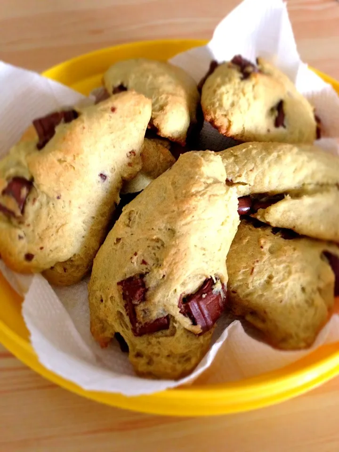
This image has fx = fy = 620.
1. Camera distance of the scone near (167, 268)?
23.6 centimeters
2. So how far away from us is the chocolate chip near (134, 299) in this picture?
24.0 centimeters
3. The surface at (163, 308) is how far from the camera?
23.9 centimeters
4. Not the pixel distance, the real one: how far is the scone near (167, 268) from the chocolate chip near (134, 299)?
1.8 centimeters
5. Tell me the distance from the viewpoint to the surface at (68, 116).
26.6 centimeters
